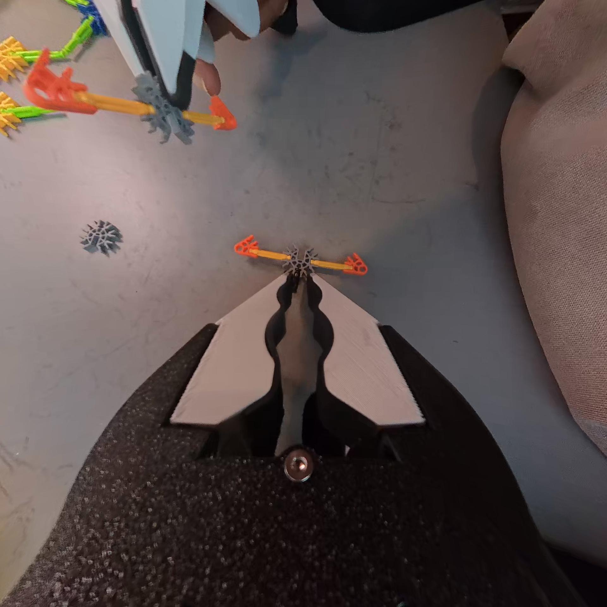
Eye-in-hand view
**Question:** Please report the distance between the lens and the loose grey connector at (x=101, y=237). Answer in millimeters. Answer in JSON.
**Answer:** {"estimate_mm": 163}

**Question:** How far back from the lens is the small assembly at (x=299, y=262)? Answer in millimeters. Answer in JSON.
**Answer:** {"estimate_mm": 159}

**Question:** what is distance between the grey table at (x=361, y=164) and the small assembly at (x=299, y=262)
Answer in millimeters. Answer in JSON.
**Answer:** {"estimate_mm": 86}

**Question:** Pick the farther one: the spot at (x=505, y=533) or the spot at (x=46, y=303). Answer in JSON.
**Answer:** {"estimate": "spot at (x=46, y=303)"}

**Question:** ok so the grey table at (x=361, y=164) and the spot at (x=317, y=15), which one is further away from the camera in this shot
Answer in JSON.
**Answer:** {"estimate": "spot at (x=317, y=15)"}

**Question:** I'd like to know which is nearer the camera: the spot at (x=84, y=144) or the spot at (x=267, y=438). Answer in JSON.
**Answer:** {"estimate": "spot at (x=267, y=438)"}

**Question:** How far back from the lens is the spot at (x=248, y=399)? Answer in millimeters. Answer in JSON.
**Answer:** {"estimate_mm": 69}

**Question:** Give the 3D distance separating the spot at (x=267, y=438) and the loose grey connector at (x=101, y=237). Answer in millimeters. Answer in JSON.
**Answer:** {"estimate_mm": 162}

